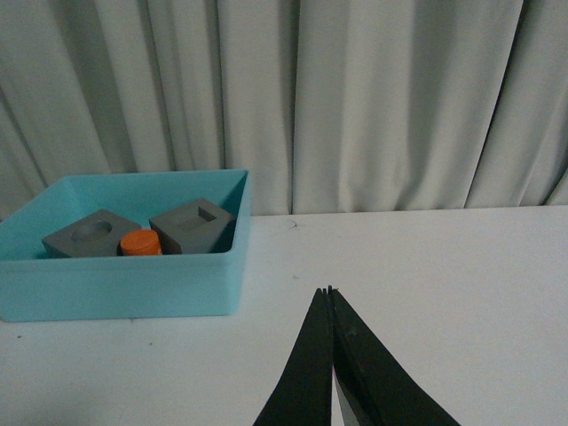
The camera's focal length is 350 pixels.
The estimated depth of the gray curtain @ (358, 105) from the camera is 0.54 m.
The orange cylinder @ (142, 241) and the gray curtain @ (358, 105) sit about 0.37 m from each other.
